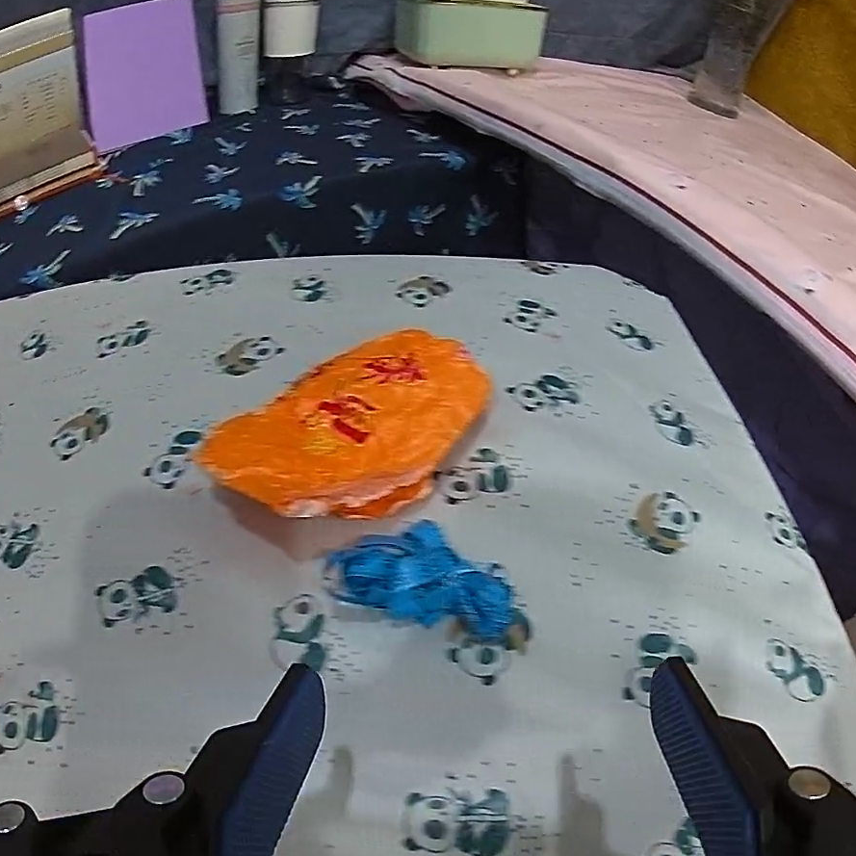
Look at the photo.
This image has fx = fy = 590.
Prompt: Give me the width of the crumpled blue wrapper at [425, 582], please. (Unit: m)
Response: Edge to edge, the crumpled blue wrapper at [425, 582] spans 0.036 m.

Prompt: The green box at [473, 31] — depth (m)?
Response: The green box at [473, 31] has a depth from the camera of 0.606 m.

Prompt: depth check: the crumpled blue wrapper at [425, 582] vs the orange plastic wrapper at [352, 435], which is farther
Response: Between the crumpled blue wrapper at [425, 582] and the orange plastic wrapper at [352, 435], the more distant from the lens is the orange plastic wrapper.

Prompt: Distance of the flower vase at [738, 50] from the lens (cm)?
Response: In camera coordinates, the flower vase at [738, 50] has a depth of 72.8 cm.

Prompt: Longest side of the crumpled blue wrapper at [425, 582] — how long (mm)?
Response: The object referred to as the crumpled blue wrapper at [425, 582] is roughly 68 mm long.

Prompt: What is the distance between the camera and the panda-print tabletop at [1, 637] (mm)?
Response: The camera sees the panda-print tabletop at [1, 637] at a depth of 184 mm.

